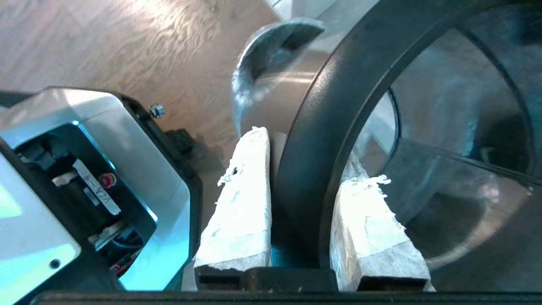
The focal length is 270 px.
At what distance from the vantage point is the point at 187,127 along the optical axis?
0.76 meters

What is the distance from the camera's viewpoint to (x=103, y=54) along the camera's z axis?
0.75m

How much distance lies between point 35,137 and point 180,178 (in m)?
0.30

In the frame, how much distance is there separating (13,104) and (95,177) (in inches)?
9.02

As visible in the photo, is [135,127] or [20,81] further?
[20,81]

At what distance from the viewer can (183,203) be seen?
0.53m

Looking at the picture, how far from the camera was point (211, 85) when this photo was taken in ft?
2.45

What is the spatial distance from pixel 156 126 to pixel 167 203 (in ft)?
0.52

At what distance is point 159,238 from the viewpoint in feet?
1.75

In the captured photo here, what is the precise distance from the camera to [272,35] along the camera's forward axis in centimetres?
43.5

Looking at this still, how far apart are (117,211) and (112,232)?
89mm

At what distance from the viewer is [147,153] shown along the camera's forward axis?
0.52 meters

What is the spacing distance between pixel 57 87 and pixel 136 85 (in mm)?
234

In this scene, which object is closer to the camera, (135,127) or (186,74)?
(135,127)

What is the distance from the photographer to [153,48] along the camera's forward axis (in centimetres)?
74.2

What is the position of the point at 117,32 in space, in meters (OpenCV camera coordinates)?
(-0.428, -0.335, 0.741)

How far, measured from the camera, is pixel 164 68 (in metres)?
0.75

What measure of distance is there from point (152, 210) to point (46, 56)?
59.6 cm

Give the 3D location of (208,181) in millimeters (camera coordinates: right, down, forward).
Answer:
(-182, 75, 763)

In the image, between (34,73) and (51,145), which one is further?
(34,73)

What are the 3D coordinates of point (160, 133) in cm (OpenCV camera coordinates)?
(-23.0, -4.3, 55.5)
